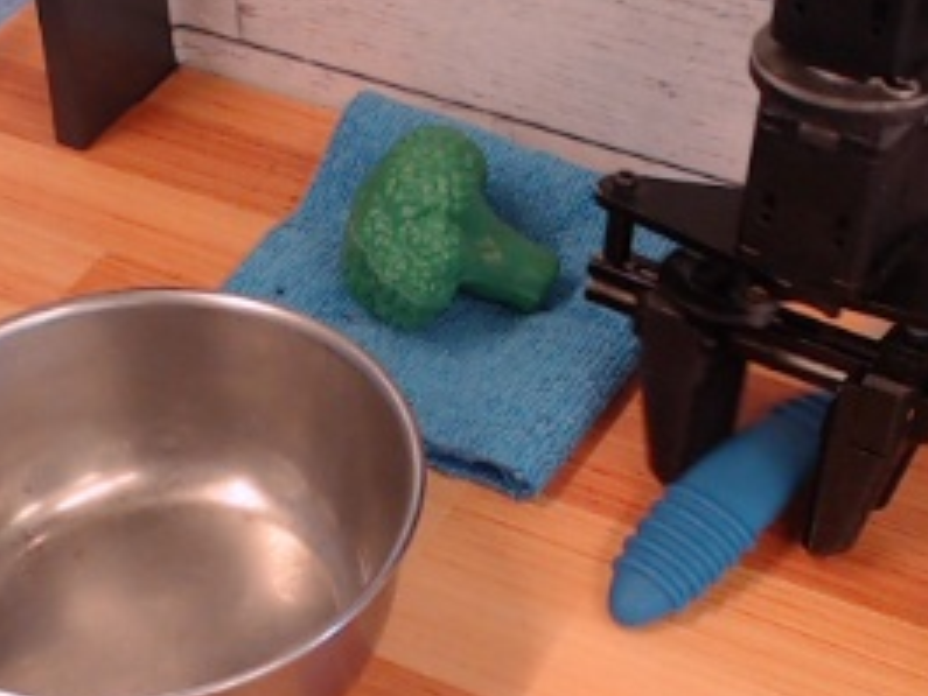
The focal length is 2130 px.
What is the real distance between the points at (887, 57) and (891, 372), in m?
0.07
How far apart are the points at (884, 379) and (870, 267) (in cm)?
2.3
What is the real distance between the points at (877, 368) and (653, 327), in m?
0.05
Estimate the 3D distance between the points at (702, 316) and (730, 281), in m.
0.02
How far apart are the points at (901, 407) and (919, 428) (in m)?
0.01
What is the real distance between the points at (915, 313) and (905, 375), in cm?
1.4
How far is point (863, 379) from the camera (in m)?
0.44
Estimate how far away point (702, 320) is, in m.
0.46
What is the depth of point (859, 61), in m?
0.41
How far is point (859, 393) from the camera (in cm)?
44.2
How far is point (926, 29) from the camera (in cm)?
41.0
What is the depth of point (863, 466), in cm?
45.1
